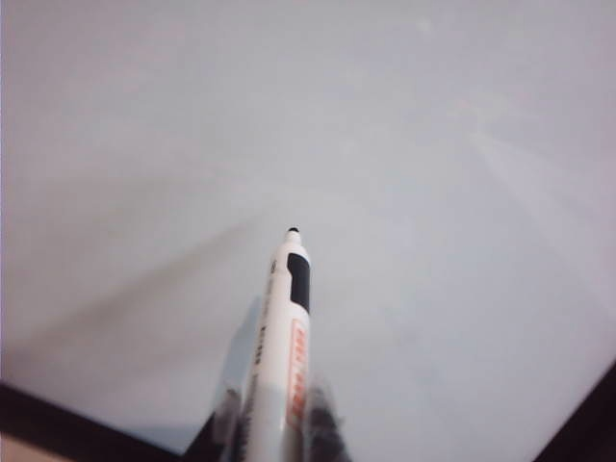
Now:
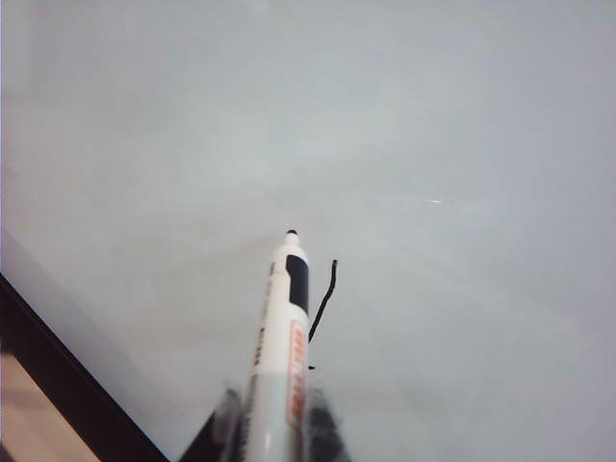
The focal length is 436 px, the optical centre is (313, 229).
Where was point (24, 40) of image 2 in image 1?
out of view
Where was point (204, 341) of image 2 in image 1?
out of view
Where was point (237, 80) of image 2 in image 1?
out of view
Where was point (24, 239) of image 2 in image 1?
out of view
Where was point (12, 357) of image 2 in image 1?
out of view
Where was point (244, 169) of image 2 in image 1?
out of view
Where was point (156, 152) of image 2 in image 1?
out of view
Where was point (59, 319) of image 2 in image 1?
out of view
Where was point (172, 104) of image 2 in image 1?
out of view
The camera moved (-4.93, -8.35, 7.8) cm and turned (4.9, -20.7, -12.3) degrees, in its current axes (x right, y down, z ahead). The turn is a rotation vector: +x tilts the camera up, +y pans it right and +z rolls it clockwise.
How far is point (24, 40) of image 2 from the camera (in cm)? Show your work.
In image 1: out of view, so can't triangulate
Depth: about 53.4 cm
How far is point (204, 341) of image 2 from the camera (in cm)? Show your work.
In image 1: out of view, so can't triangulate
Depth: about 40.4 cm
